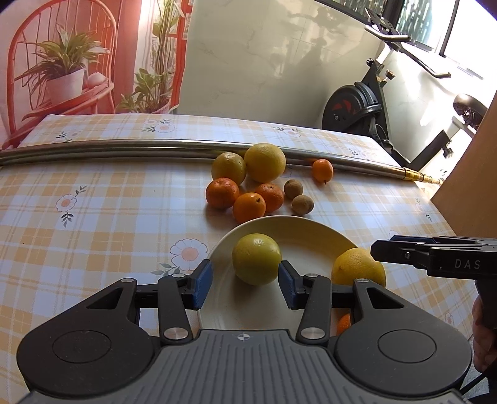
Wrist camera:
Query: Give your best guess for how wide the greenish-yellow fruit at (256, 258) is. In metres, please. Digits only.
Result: 0.040
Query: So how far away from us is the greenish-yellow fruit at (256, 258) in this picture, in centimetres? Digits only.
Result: 17.6
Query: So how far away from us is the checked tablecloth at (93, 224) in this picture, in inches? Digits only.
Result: 8.8
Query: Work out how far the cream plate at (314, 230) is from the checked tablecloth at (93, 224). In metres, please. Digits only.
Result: 0.255
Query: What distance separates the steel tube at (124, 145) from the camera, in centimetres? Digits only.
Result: 29.7
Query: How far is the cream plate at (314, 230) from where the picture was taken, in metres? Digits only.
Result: 0.260
